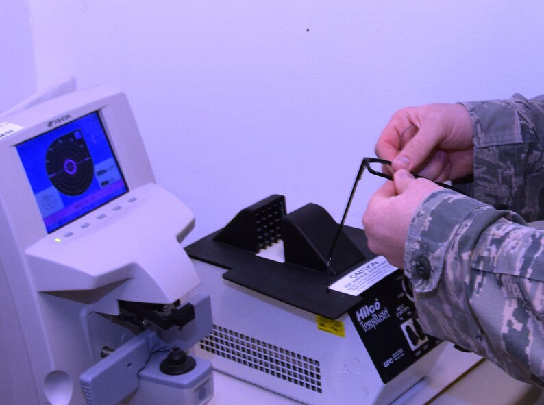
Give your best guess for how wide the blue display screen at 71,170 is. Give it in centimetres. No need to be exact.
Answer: 12 centimetres
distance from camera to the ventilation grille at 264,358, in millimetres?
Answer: 1052 millimetres
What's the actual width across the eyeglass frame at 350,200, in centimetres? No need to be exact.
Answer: 14 centimetres
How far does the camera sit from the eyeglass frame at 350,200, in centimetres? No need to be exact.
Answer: 98 centimetres
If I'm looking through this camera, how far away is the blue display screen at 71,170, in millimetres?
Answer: 934 millimetres
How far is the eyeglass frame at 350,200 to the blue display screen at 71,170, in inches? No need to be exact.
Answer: 11 inches
